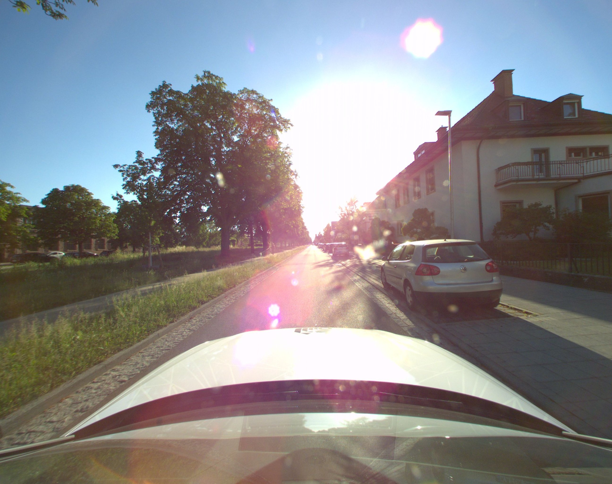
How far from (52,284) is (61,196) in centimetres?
3548

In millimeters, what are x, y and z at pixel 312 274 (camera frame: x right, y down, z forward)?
(94, 1595, 11017)

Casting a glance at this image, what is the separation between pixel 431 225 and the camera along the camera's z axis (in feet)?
61.2

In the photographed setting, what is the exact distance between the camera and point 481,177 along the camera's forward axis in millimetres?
14274

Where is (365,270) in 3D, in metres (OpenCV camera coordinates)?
(2.87, 1.54, 11.94)

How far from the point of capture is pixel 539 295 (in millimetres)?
5206

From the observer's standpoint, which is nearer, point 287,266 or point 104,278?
point 104,278

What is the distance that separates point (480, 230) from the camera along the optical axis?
46.6ft

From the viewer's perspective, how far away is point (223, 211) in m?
22.1

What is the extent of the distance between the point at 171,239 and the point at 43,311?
54.4m

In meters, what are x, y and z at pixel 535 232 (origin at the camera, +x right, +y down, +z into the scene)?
(11.89, -0.41, 12.11)

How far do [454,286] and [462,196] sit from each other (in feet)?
41.9

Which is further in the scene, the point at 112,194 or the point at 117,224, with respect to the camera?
the point at 117,224

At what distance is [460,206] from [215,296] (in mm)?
15321

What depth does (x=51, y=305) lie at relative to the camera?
5.72m

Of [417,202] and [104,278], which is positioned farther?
[417,202]

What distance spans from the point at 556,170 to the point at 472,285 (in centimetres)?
1655

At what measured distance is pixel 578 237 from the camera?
12.2 metres

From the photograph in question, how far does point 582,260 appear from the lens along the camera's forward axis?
10.1 metres

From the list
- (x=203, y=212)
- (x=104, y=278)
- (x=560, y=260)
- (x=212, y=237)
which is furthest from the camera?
(x=212, y=237)

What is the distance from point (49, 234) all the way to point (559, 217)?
2127 inches

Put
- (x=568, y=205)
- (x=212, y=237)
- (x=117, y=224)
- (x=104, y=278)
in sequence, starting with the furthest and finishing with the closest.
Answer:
1. (x=212, y=237)
2. (x=117, y=224)
3. (x=568, y=205)
4. (x=104, y=278)

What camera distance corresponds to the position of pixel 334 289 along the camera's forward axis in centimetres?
734
